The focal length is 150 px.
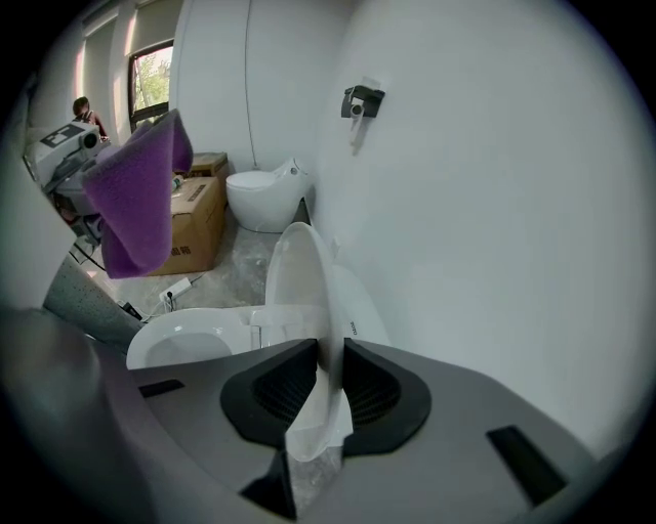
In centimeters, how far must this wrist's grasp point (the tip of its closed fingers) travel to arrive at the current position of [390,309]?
40.6

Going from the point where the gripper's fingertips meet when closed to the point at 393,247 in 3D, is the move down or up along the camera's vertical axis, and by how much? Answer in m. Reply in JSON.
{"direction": "up", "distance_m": 0.100}

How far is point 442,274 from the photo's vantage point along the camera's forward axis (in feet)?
0.946

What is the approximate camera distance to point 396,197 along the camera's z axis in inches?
16.23

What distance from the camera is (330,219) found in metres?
0.953

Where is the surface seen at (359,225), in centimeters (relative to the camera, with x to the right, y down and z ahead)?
(12.1, -15.5, 62.3)

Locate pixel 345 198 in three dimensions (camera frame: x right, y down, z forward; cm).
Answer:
(7.9, -32.4, 73.1)

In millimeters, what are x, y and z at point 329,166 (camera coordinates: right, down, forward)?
(-3, -646, 931)

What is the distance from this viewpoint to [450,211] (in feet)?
0.861

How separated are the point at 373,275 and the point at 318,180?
1.010 meters

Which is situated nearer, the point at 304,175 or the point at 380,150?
the point at 380,150

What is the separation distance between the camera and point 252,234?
125.7 cm

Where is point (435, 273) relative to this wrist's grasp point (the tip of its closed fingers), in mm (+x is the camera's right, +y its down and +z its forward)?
(241, -29, 199)

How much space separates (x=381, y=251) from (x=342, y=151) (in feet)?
2.070

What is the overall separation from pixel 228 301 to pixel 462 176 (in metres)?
1.135

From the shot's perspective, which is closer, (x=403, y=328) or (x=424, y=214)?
(x=424, y=214)

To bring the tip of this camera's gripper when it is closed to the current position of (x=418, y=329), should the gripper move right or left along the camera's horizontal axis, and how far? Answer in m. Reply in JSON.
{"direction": "right", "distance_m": 0.230}

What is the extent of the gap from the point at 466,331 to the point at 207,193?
4.336 feet

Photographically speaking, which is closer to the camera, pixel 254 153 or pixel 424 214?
pixel 424 214

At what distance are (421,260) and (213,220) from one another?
125.3 cm

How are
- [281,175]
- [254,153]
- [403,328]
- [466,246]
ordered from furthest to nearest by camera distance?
[254,153] > [281,175] > [403,328] > [466,246]

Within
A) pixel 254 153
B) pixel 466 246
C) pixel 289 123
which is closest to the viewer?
pixel 466 246

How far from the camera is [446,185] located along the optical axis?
0.863 feet

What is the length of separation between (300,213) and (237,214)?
67.3 centimetres

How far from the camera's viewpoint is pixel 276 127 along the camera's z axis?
1.146 metres

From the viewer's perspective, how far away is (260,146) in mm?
1260

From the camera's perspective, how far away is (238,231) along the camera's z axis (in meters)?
1.228
